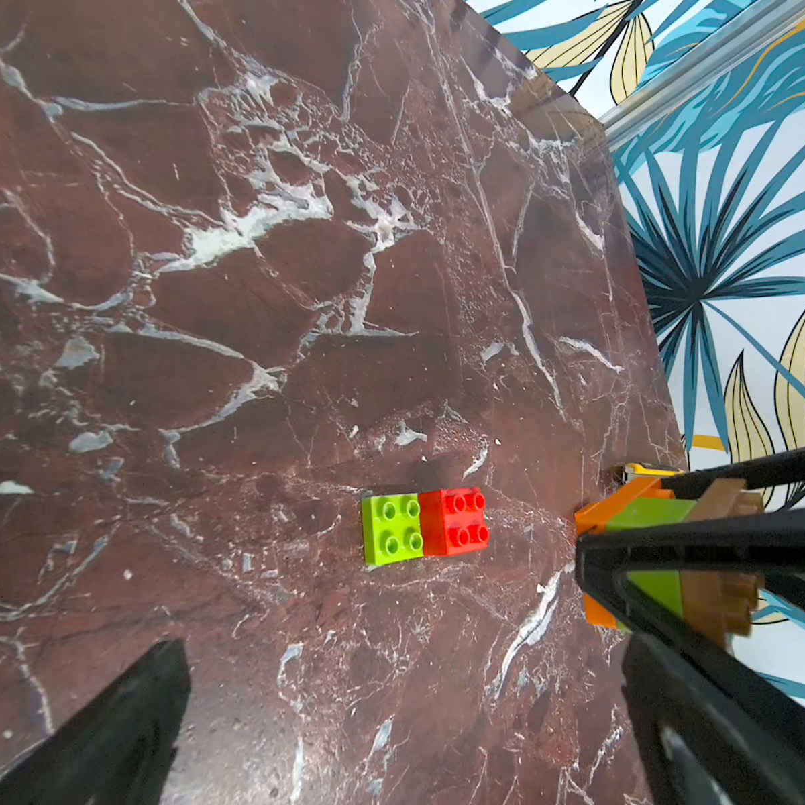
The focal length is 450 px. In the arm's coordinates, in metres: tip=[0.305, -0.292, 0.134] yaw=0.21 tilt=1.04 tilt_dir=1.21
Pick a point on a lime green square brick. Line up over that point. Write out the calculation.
Lime green square brick: at (390, 512)
Going straight down, the gripper lands at: (202, 618)
Gap right in the image: about 0.085 m
Gap up in the image: about 0.043 m
Image right, in the arm's axes = (cos(yaw), sin(yaw)) = (cos(0.21), sin(0.21)) = (0.978, 0.208)
Image up, in the arm's axes = (-sin(yaw), cos(yaw)) = (-0.208, 0.978)
Move = gap right * image right + gap up * image up = 0.085 * (0.978, 0.208) + 0.043 * (-0.208, 0.978) = (0.074, 0.060) m
New position = tip + move = (0.305, -0.292) + (0.074, 0.060) = (0.379, -0.232) m
Distance to move = sqrt(0.074^2 + 0.060^2) = 0.095 m
Lined up to begin with (within 0.02 m)? 0.095 >= 0.02, so no
